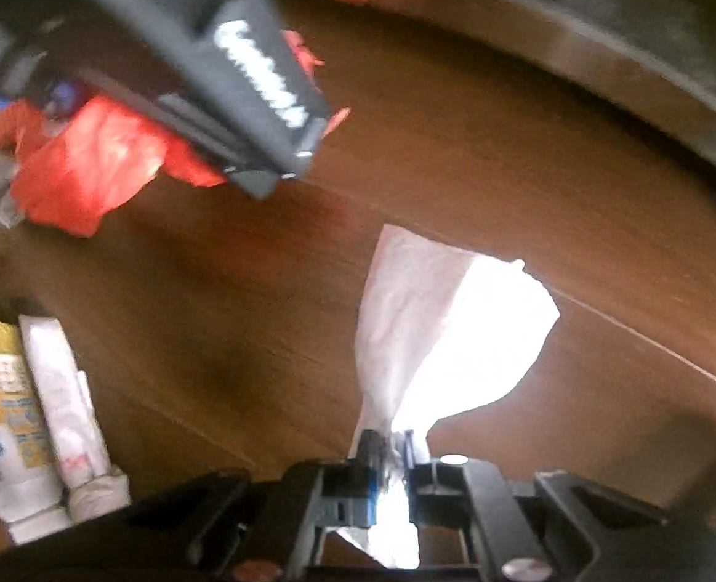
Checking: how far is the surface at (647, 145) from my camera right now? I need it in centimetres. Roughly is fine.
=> About 22 centimetres.
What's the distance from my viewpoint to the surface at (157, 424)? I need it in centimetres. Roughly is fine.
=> About 21 centimetres.
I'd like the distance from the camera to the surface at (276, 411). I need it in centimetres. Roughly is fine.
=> About 21 centimetres.
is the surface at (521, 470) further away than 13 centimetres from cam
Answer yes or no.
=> Yes.
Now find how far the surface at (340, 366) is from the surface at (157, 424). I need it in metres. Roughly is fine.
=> About 0.10 metres.
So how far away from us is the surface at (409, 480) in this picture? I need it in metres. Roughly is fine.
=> About 0.10 metres.
